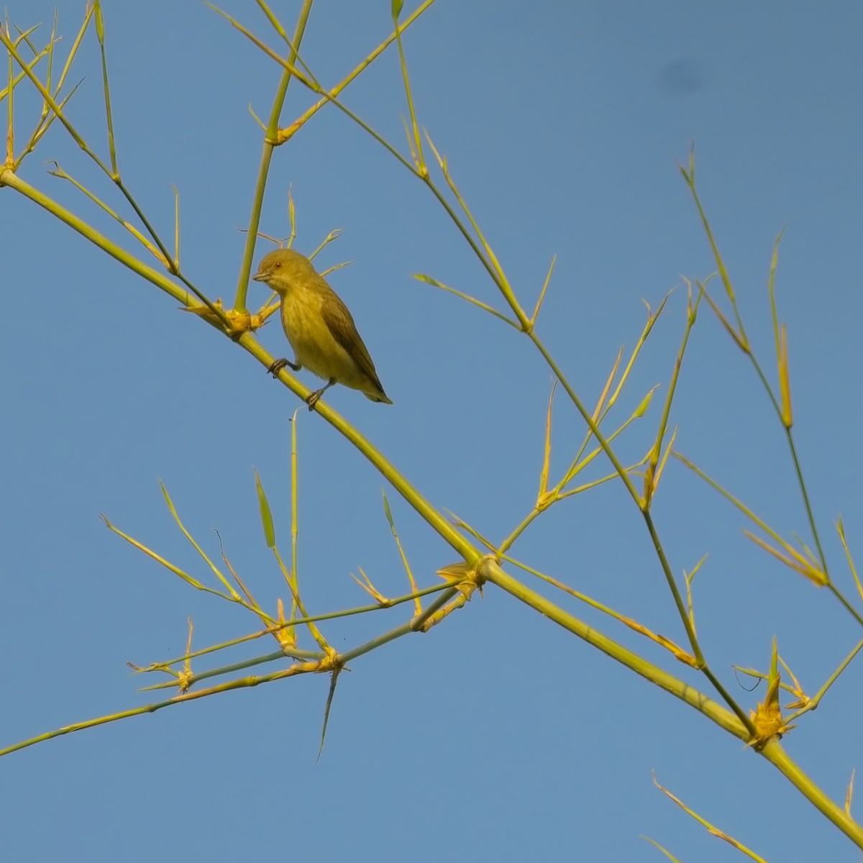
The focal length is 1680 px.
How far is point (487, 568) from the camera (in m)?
0.42
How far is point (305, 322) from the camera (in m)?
0.74
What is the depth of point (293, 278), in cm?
74.7
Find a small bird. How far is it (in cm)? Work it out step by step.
Position in the image: (318, 326)
Opposite edges: (271, 252), (387, 404)
Apparent size = sqrt((387 - 271)**2 + (404 - 252)**2) = 191 px
Real size ~ 8.5 cm
Distance = focal length * real size / apparent size = 1680 * 8.5 / 191 = 74.8 cm
